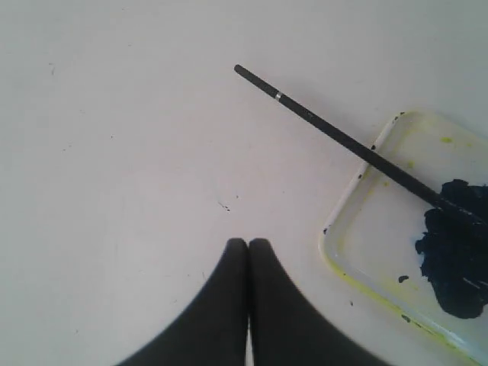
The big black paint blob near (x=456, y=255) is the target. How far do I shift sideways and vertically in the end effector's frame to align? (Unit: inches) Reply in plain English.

The gripper should go 7.8 in right and 5.2 in down.

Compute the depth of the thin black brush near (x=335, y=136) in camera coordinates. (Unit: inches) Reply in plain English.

Looks like 14.6 in.

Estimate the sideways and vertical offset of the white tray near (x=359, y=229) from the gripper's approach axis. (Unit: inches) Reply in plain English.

The in-plane displacement from the gripper axis to the white tray near (x=359, y=229) amounts to 4.4 in right and 4.6 in down.

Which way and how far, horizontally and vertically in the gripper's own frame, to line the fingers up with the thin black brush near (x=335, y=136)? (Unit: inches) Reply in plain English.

In gripper coordinates, pointing the fingers straight at the thin black brush near (x=335, y=136) calls for a shift of 3.5 in right and 1.2 in down.

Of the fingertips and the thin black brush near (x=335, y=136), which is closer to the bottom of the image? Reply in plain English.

The fingertips are nearer the bottom of the image than the thin black brush near (x=335, y=136).

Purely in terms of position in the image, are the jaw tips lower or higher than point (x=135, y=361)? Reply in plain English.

In the image, the jaw tips appear higher than point (x=135, y=361).

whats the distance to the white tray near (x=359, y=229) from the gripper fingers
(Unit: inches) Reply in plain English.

10.8 in in a straight line.

